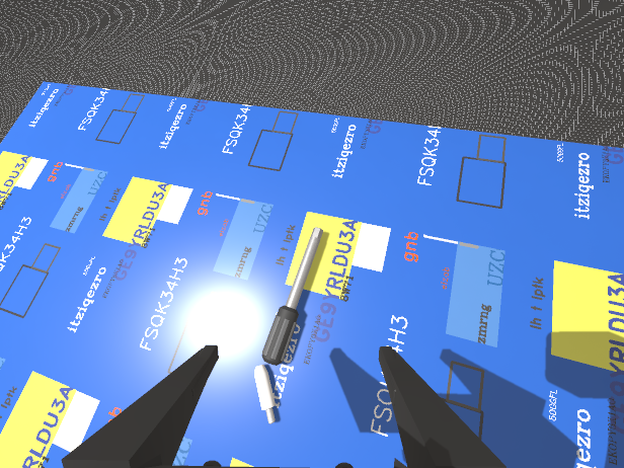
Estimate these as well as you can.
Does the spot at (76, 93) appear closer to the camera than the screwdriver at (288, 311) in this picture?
Nope.

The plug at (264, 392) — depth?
22.7cm.

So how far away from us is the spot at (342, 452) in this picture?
21.4cm.

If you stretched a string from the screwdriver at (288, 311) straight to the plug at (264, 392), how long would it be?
6.6cm.

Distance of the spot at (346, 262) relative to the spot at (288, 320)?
7.4cm.

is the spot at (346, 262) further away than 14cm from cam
Yep.

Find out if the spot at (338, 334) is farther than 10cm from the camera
Yep.

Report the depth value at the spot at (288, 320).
23.5cm.

